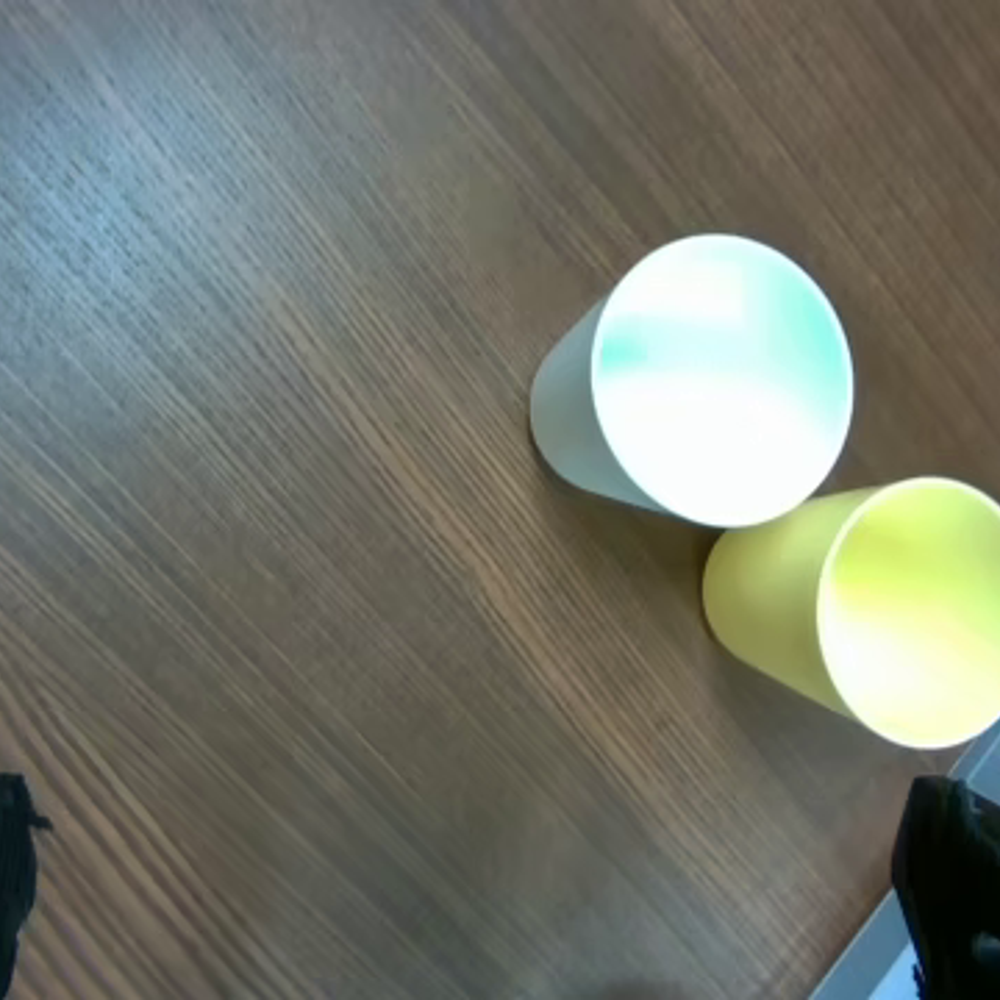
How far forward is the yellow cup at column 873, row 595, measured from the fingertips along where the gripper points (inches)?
Roughly 7.6in ahead of the tips.
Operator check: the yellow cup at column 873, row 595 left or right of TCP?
Should be right.
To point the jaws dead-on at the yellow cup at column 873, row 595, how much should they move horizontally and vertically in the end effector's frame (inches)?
Shift 5.5in right and 3.7in down.
